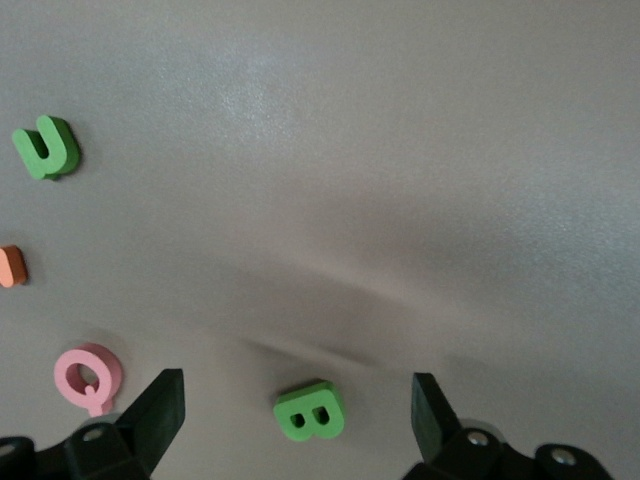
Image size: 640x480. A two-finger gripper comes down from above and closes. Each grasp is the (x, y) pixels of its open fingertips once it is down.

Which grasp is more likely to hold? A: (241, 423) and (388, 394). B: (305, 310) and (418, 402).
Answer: A

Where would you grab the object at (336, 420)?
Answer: [[296, 366], [326, 451]]

